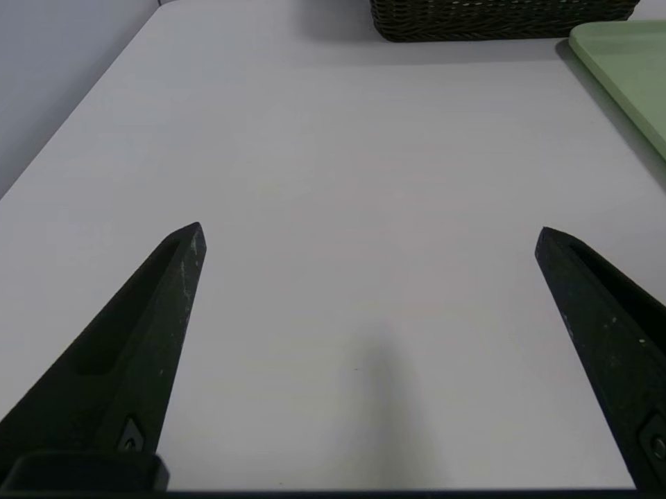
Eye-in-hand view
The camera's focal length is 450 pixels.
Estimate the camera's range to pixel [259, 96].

Looks like 0.367 m.

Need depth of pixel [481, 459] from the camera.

0.163 m from the camera.

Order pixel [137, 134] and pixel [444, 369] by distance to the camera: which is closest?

The closer one is pixel [444, 369].

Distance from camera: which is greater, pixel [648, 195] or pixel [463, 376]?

Looks like pixel [648, 195].

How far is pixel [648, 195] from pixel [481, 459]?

It comes to 0.197 m.

